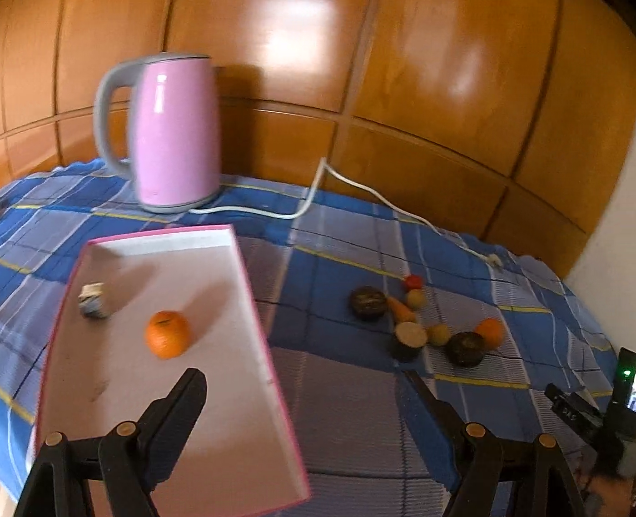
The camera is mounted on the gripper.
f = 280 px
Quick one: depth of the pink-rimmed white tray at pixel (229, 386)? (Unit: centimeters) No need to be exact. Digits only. 19
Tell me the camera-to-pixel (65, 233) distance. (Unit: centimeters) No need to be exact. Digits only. 30
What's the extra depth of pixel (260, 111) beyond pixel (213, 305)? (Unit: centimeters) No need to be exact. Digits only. 22
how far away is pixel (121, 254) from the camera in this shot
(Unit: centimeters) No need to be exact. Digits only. 28
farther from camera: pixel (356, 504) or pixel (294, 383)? pixel (294, 383)
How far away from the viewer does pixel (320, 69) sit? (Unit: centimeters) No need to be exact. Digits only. 42
